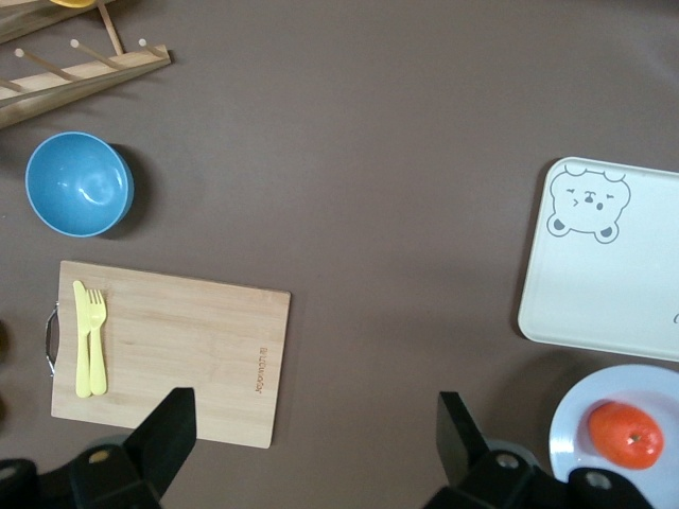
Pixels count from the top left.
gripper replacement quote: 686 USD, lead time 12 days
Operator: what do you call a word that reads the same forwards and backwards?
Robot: It's called a palindrome.
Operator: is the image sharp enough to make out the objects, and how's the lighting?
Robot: Yes, objects are clear enough, with fairly even light and soft shadows.
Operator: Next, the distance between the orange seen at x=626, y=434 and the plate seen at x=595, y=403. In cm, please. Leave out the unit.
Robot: 5.1
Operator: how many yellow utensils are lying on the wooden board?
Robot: two
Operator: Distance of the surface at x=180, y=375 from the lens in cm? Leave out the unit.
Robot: 59.9
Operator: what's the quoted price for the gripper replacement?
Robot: 686 USD
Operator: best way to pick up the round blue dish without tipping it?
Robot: grip it gently by the rim
